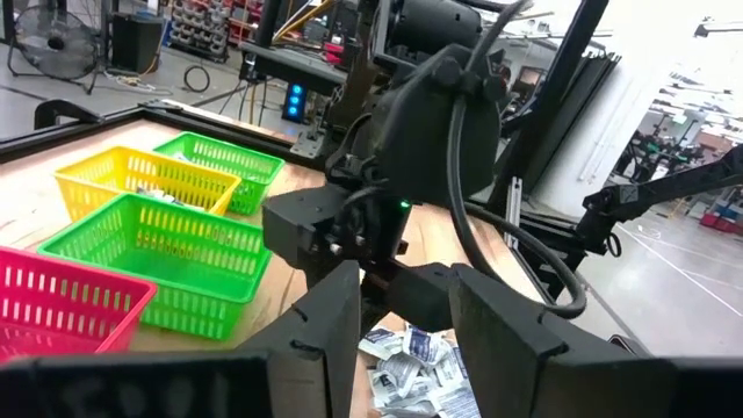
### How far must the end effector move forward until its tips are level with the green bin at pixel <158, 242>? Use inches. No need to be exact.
Around 10 in.

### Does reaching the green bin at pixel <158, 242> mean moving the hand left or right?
Left.

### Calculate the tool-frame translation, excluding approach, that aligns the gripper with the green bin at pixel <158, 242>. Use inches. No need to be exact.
Left 9 in / down 4 in.

